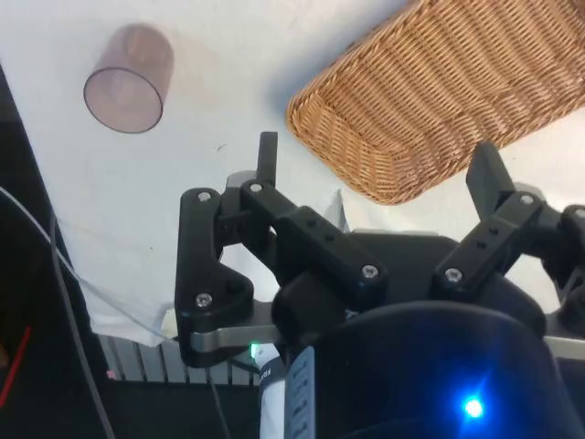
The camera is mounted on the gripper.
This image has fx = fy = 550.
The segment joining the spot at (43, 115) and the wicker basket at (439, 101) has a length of 438 mm.
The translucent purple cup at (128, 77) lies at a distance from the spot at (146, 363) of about 925 mm.
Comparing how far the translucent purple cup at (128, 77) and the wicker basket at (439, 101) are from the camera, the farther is the wicker basket.
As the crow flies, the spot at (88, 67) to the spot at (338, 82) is 262 mm.
